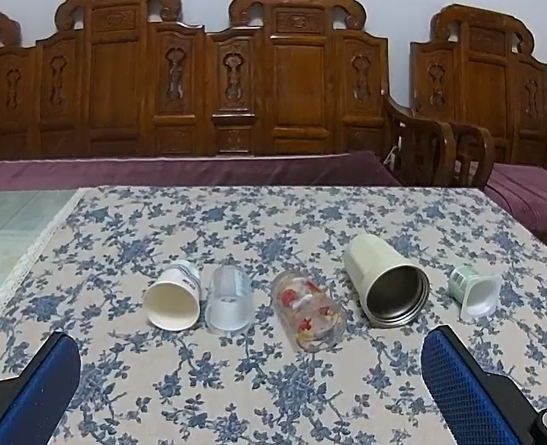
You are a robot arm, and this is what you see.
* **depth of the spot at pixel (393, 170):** 1472 mm
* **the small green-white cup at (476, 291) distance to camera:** 544 mm
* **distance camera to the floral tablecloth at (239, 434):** 380 mm
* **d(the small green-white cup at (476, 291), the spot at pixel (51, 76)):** 1641 mm
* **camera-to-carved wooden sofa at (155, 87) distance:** 1516 mm
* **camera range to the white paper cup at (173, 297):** 506 mm
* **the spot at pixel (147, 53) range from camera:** 1486 mm
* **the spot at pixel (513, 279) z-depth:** 639 mm
